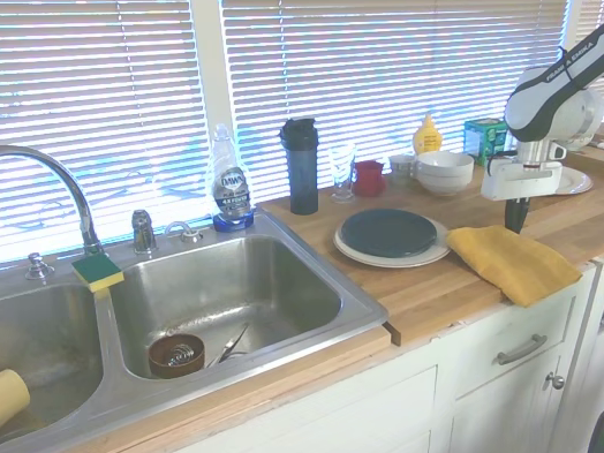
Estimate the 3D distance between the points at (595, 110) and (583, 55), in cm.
14.1
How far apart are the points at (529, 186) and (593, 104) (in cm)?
20.4
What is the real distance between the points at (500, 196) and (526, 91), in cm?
21.9
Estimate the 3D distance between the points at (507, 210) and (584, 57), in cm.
36.0
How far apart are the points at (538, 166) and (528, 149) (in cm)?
5.1
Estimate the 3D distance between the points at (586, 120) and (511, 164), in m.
0.152
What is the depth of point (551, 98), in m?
0.726
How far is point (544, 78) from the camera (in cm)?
73.6
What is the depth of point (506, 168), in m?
0.891
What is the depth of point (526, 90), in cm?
76.5
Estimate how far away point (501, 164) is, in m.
0.885
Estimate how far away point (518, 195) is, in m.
0.928
